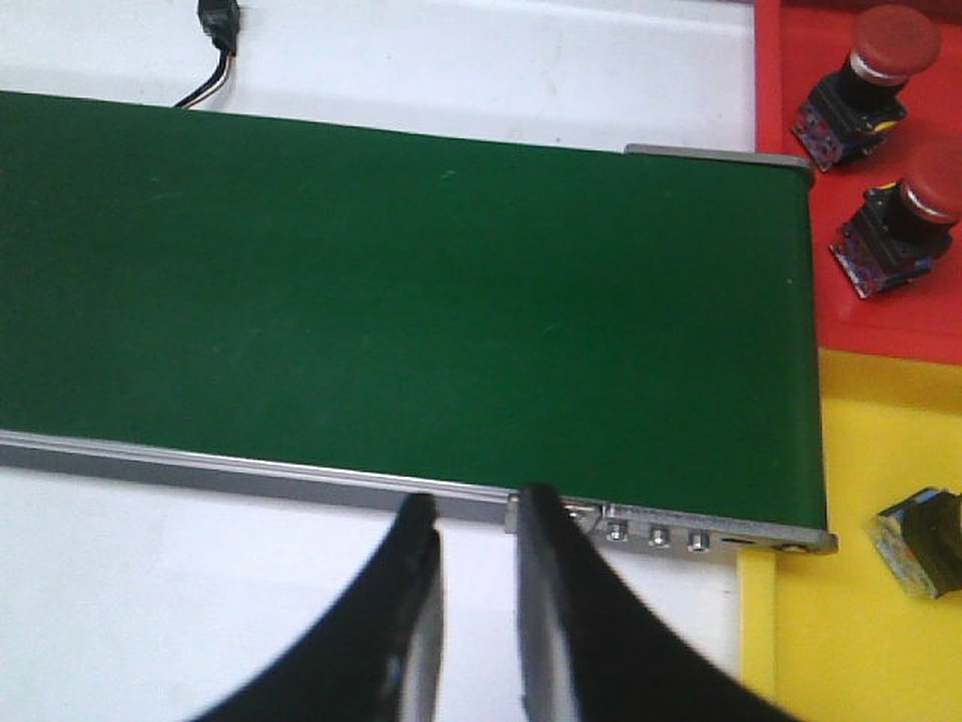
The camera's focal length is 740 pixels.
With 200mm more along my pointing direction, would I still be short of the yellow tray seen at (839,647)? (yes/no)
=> no
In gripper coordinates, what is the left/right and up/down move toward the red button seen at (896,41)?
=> right: 18.1cm; up: 8.0cm
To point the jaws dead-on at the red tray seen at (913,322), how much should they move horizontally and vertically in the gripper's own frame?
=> right: 20.3cm; down: 4.5cm
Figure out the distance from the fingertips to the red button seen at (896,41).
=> 32.7cm
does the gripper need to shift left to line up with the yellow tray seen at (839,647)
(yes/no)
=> no
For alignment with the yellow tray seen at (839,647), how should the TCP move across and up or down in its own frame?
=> right: 14.3cm; down: 15.0cm
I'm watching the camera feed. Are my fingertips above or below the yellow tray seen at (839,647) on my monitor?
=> above
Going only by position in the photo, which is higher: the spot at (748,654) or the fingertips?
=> the fingertips
